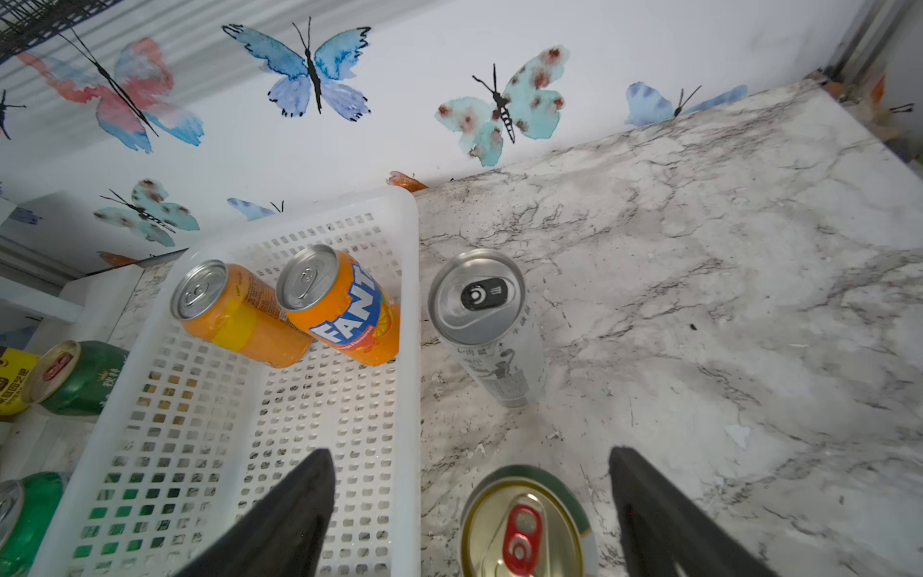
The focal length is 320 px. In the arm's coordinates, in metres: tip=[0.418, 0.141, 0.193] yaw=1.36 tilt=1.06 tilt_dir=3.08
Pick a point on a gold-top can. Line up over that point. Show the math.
Gold-top can: pixel (521, 529)
Where the gripper would land: (504, 486)
Gap right in the picture ≈ 0.007 m
Gap up in the picture ≈ -0.015 m
Picture right, in the arm's axes = (cos(yaw), sin(yaw)) = (cos(1.36), sin(1.36)) = (0.209, 0.978)
Picture up, in the arm's axes = (-sin(yaw), cos(yaw)) = (-0.978, 0.209)
Move = gap right × picture right + gap up × picture up = 0.007 × (0.209, 0.978) + (-0.015) × (-0.978, 0.209) = (0.016, 0.004) m
Goal = tip + move = (0.418, 0.141) + (0.016, 0.004) = (0.434, 0.145) m
Length of the move = √(0.016² + 0.004²) = 0.016 m
Lined up to begin with (within 0.02 m)? 0.016 < 0.02, so yes
